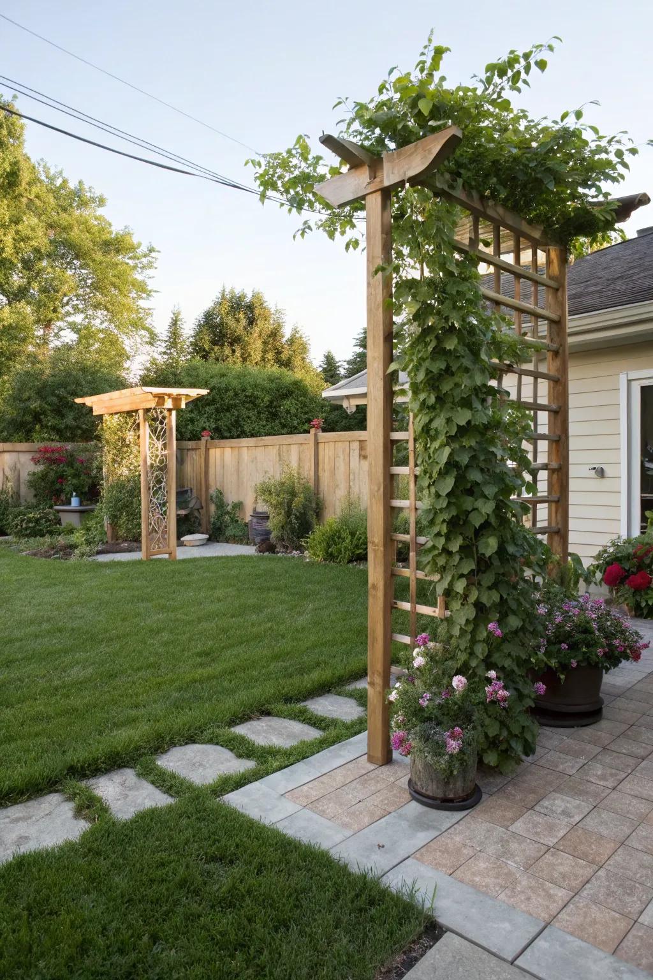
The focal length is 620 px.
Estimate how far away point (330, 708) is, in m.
3.184
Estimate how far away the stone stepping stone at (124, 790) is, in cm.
230.9
